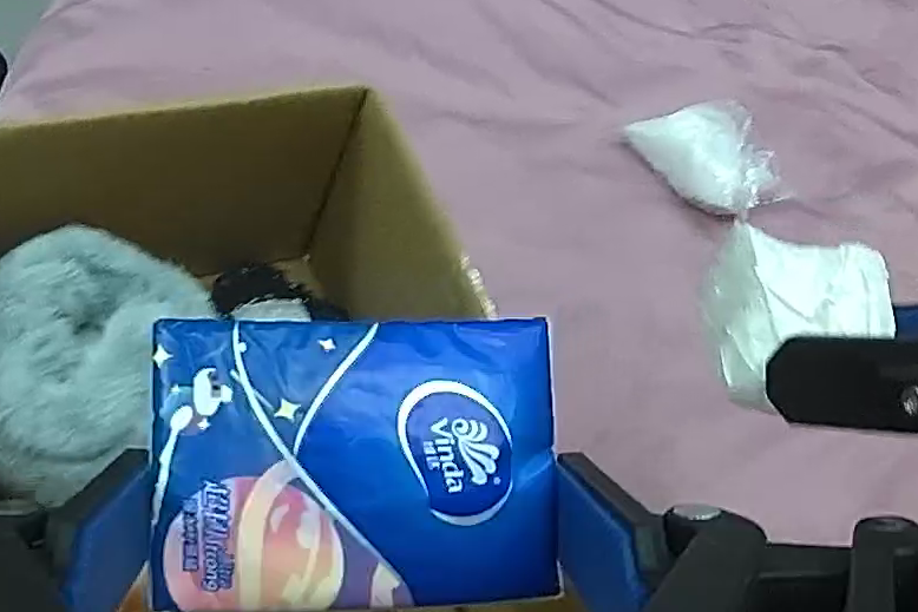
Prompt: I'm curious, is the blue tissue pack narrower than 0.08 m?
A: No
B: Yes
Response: B

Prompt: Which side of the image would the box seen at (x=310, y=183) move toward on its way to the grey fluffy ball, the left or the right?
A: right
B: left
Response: B

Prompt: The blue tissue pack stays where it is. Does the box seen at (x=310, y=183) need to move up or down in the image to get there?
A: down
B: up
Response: A

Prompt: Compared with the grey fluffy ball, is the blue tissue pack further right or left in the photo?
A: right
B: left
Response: A

